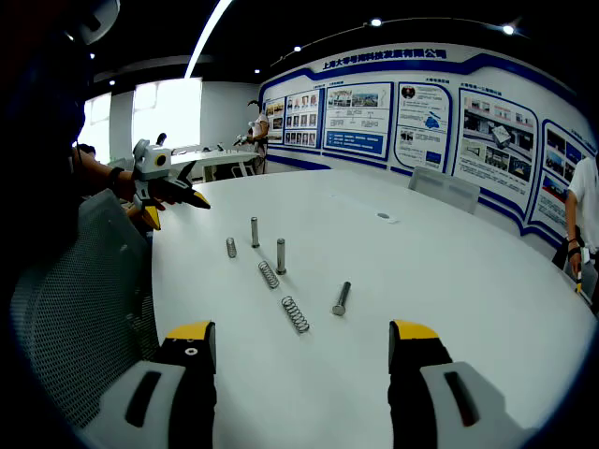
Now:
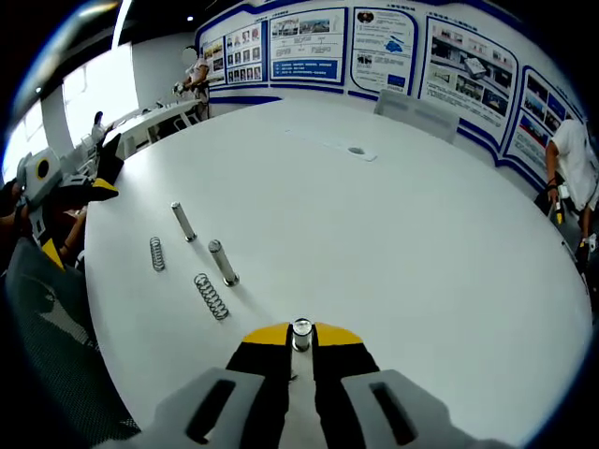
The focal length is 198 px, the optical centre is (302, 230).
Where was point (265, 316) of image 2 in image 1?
[302, 292]
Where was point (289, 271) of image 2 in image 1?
[322, 273]
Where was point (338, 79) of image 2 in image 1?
[382, 155]
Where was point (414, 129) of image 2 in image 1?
[439, 202]
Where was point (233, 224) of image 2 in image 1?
[289, 244]
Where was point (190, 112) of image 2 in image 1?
[248, 163]
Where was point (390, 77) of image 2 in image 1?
[428, 153]
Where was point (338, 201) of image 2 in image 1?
[362, 244]
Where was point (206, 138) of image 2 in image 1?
[269, 189]
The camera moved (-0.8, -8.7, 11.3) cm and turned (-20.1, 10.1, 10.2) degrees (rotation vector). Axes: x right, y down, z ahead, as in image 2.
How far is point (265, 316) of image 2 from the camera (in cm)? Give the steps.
In image 1: (302, 292)
Lens distortion: too large to triangulate
Depth by eye ≈ 16.8 cm
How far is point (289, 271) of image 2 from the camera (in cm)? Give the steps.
In image 1: (322, 273)
Lens distortion: small
With the camera's turn undone = (322, 273) rotated by (20.1, -10.1, -10.2) degrees = (288, 202)
Parallax in y = 202 - 271 = -69 px
Pixels from centre = 202 - 230 = -28 px
Depth = (focal length × move down - pixels from centre × move ahead) / parallax = (198 × (-8.7) - (-28) × 11.3) / (-69) = (-1722.6 - (-316.4)) / (-69) = -1406.2 / (-69) = 20.4 cm
